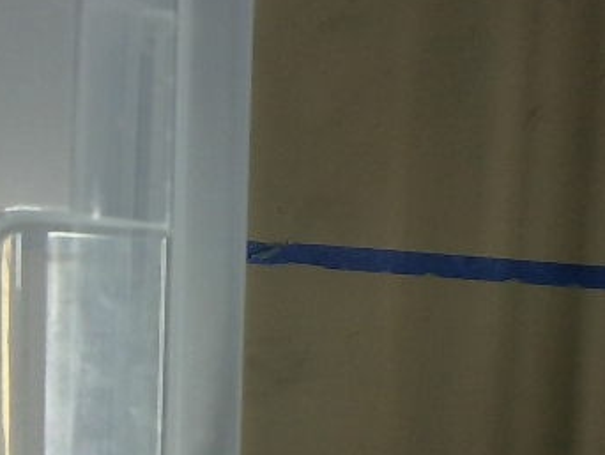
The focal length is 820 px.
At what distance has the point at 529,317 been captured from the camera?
342 mm

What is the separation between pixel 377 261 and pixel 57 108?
0.479 feet

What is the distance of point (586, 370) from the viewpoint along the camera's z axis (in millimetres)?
342

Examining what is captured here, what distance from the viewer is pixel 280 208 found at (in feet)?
1.131

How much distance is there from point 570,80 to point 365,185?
0.309ft

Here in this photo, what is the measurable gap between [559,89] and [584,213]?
5.2 centimetres

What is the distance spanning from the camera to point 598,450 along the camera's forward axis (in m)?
0.345

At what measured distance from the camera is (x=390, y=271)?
344mm

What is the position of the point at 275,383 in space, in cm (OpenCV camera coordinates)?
(-1.2, 6.6, 35.1)

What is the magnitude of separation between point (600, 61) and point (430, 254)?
4.14 inches

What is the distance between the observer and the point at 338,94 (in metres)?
0.339

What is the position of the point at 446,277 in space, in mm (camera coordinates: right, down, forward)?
(61, 21, 343)

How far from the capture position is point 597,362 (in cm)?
34.2

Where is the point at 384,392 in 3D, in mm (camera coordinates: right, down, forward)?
(35, 70, 348)

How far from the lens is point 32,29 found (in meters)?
0.343

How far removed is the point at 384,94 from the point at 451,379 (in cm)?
12.3

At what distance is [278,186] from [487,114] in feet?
0.300

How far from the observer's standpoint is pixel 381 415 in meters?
0.349
